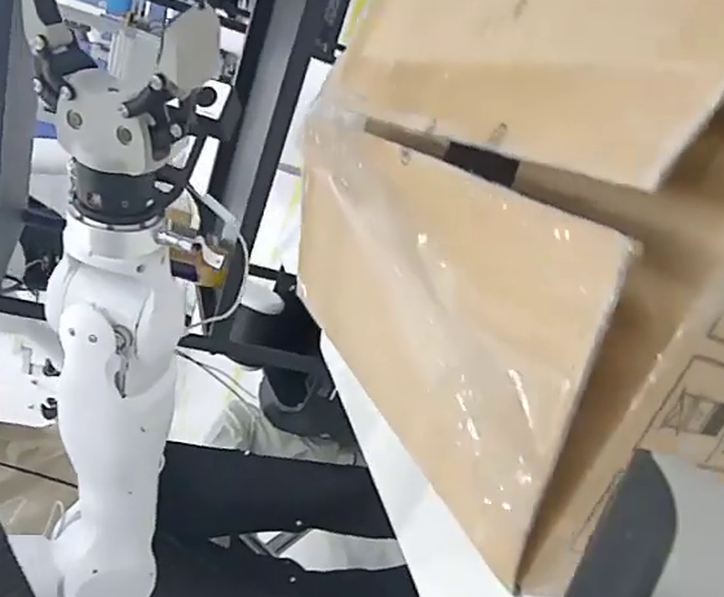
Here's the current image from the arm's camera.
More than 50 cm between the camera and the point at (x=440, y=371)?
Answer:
no
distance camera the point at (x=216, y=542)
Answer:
It's roughly 104.2 cm from the lens.
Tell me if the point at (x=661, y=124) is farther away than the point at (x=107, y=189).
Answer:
no
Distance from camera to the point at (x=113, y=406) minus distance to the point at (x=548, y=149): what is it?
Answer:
Around 30.4 cm deeper.
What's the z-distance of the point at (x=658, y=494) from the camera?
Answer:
8.5 cm.
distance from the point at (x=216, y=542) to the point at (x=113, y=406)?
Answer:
I get 62.9 cm.
